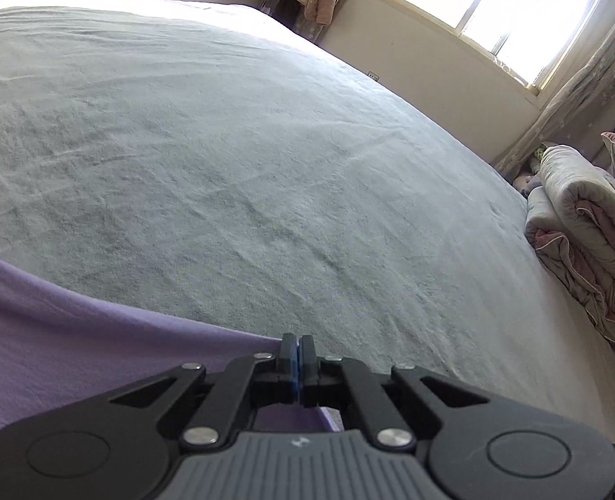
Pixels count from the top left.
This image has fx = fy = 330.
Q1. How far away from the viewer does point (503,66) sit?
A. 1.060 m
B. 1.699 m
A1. B.

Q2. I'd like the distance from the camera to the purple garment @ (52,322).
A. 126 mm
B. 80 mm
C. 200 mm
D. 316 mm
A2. A.

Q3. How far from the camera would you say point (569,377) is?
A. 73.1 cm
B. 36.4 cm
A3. B.

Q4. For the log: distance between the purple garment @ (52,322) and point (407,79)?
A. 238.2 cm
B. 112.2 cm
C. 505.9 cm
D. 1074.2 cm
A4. A.

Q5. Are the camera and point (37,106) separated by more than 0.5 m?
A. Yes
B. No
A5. B.

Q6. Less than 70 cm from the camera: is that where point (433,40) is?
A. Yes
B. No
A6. B.

